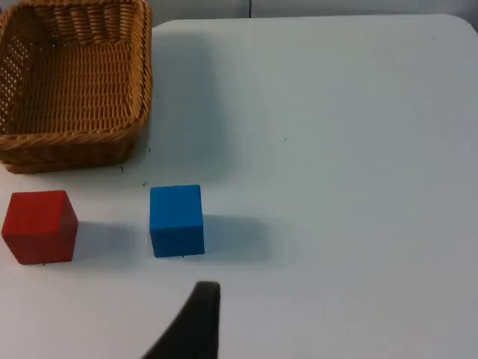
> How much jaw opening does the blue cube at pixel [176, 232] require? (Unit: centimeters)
4.9 centimetres
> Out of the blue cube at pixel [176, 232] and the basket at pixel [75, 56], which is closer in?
The blue cube
